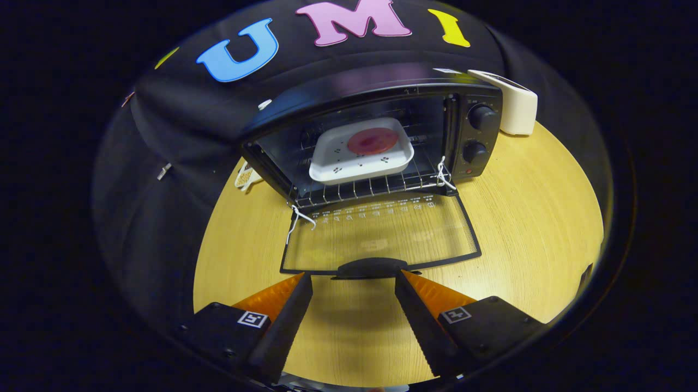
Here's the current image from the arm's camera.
### Which is nearest the camera out of pixel 287,124 and the tray @ 361,152? Answer in a sentence.
It's pixel 287,124.

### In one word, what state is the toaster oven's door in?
Open

### In three-dimensional space, how far apart are pixel 317,243 and pixel 434,259? Tell me briefly.
Best guess: 17.8 cm.

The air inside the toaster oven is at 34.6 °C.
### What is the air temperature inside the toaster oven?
The air inside the toaster oven is at 34.6 °C.

### For this image, determine the depth of pixel 434,259. Answer in a sentence.
That's 20.9 cm.

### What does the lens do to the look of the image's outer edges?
The fisheye-style lens curves the scene and leaves the outer edges dark.

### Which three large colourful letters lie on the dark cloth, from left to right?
U, M and I

